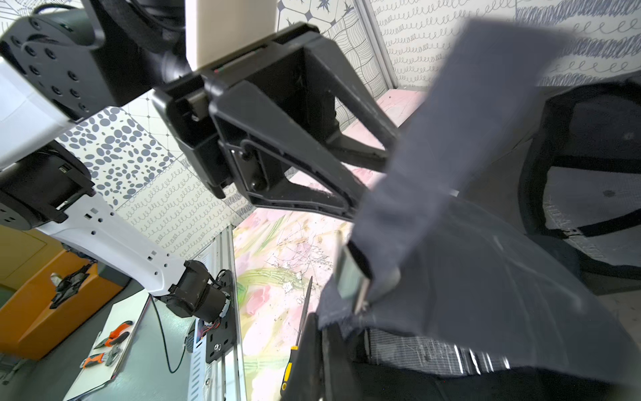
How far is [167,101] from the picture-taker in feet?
0.316

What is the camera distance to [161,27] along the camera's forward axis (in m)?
0.142

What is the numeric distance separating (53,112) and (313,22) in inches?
25.47

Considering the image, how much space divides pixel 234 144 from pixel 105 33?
0.430ft

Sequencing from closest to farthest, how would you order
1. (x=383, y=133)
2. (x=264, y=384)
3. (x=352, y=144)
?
(x=383, y=133), (x=352, y=144), (x=264, y=384)

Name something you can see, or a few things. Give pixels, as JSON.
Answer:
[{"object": "loose strap", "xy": [451, 138]}]

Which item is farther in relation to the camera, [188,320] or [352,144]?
[188,320]

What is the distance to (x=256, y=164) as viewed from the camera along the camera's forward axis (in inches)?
4.61

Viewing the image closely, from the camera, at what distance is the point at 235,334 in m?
0.459

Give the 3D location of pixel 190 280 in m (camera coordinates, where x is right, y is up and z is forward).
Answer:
(-0.254, -0.158, 0.447)

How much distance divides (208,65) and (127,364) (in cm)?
80.9

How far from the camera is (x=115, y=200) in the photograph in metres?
0.628

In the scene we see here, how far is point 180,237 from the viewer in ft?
2.440

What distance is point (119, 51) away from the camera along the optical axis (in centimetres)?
15.4

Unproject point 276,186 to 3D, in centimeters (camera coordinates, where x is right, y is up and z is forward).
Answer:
(-2.4, 0.5, 13.1)

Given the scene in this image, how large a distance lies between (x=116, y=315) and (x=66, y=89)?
908 millimetres

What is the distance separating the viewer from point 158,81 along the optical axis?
0.542 ft

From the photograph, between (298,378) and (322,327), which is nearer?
(298,378)
